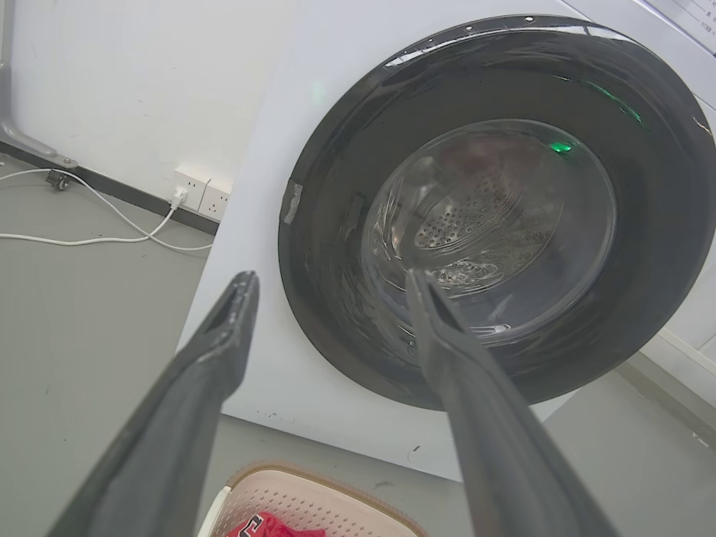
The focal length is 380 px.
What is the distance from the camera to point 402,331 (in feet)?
1.717

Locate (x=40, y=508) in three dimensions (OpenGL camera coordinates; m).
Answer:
(-0.404, -0.308, -0.447)

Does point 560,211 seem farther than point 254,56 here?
No

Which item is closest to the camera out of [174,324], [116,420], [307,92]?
[307,92]

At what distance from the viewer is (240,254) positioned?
0.471 meters

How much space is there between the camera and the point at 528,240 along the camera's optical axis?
50.1cm

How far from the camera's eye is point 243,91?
92.2cm

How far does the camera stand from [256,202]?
0.434 m

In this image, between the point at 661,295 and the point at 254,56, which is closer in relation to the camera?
the point at 661,295

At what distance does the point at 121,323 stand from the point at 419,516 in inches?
26.74

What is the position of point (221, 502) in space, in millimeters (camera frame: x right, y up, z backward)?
(-147, -253, -399)

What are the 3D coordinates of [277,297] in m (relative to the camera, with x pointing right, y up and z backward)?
(-0.110, -0.039, -0.506)

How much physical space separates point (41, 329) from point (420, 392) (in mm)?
672

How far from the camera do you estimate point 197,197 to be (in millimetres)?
1050

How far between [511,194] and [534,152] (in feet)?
0.184

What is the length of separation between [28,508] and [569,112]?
78.5cm

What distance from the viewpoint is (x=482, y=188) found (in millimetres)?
459

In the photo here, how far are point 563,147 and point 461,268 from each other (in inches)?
7.52

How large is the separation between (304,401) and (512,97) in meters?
0.529

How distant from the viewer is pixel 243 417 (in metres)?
0.653

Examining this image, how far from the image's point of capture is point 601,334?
499mm

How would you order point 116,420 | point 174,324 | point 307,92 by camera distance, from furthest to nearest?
point 174,324 → point 116,420 → point 307,92

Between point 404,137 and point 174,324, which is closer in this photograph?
point 404,137
